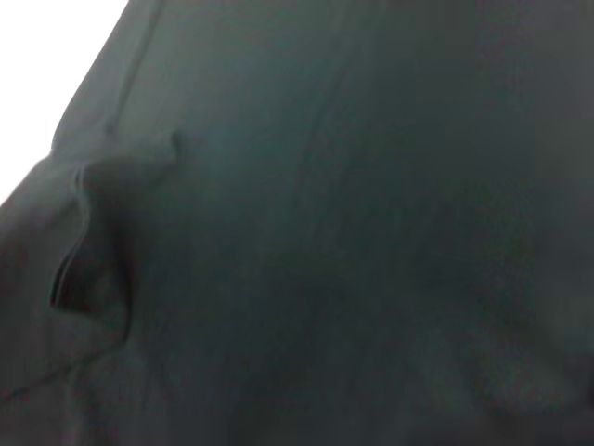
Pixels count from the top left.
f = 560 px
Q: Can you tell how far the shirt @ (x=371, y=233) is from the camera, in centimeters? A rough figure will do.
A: 30cm
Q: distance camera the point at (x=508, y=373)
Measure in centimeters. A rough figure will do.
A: 25cm
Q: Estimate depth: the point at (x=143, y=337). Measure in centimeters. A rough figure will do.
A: 34cm
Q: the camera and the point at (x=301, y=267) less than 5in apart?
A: no
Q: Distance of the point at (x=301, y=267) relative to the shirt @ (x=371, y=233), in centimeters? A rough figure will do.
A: 4cm
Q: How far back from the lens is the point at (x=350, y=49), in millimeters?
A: 364mm
